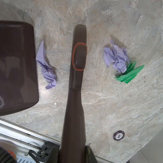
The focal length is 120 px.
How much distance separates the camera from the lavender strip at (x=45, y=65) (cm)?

Roughly 25.4 centimeters.

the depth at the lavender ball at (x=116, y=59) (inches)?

Roughly 10.8 inches.

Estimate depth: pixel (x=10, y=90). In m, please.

Roughly 0.234 meters.

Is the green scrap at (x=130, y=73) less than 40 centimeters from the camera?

Yes.

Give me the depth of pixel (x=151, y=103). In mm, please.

Roughly 381 millimeters.

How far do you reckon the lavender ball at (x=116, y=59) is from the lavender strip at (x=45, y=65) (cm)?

Roughly 16.0 centimeters.

